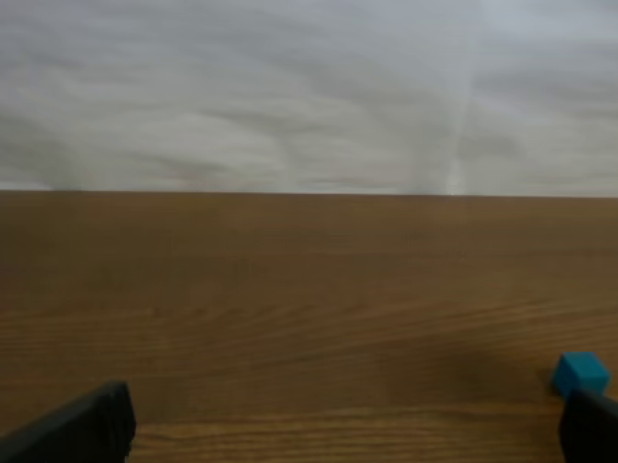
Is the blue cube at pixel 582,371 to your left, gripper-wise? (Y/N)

N.

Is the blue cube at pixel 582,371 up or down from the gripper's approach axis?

It's down in the gripper's frame.

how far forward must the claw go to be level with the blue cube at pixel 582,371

Still 19.0 cm.

